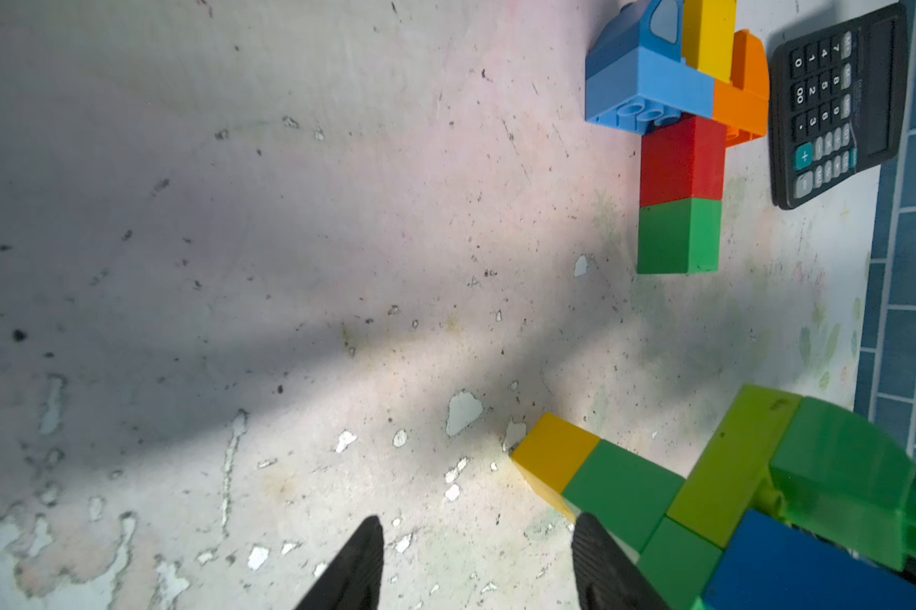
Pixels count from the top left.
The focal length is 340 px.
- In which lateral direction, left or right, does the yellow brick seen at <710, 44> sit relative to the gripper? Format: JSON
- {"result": "right"}
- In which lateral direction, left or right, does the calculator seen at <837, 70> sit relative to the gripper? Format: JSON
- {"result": "right"}
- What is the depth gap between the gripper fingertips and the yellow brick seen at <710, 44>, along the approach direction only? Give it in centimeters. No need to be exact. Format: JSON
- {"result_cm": 16}
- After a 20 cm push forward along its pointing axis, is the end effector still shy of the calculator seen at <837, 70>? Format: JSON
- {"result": true}
